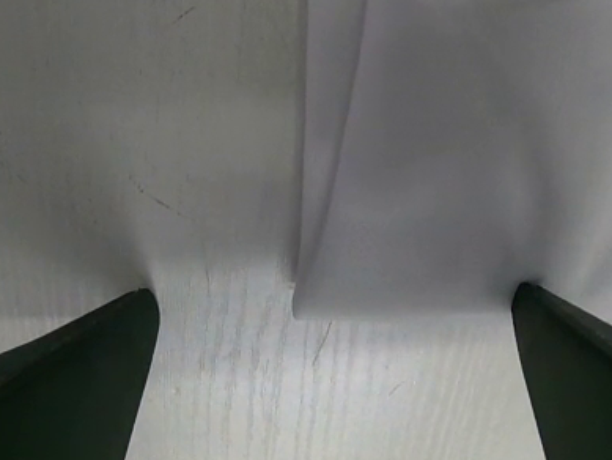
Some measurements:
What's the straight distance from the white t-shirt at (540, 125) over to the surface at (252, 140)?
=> about 0.060 metres
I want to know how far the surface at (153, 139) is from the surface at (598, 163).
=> about 0.096 metres
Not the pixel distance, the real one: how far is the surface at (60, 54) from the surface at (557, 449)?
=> about 0.121 metres
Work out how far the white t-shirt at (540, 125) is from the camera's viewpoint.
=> about 0.129 metres
